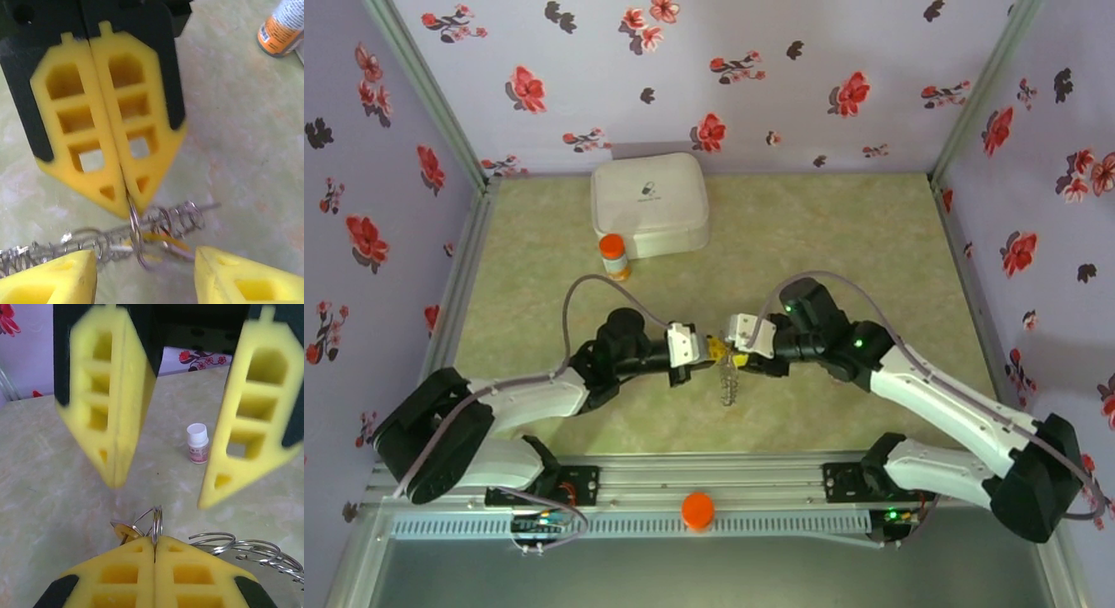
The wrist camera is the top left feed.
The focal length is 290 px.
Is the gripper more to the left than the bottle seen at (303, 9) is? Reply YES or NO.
YES
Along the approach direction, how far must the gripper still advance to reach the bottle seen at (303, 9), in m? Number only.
0.289
